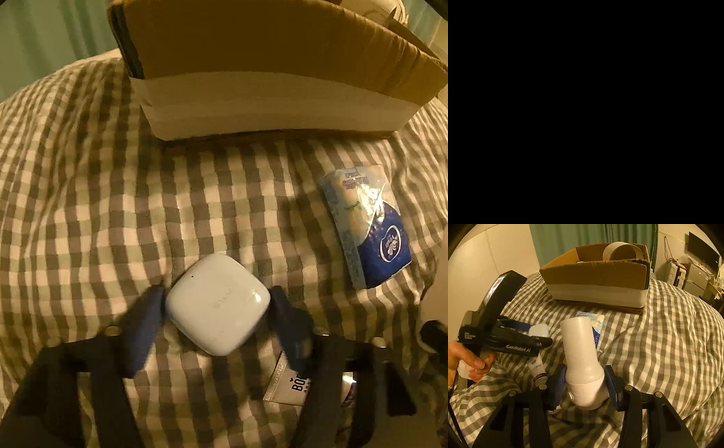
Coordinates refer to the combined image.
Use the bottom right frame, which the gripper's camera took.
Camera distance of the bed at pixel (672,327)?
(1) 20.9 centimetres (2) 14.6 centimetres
2
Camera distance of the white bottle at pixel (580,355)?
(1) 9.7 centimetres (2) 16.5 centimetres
1
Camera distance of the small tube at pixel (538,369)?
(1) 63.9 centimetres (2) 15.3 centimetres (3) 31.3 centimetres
2
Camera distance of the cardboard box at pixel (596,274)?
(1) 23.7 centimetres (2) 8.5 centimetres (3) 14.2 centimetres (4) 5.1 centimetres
3
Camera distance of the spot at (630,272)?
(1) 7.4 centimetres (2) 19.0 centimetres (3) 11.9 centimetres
3
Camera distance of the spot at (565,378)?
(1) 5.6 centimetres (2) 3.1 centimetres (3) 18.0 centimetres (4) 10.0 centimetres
4
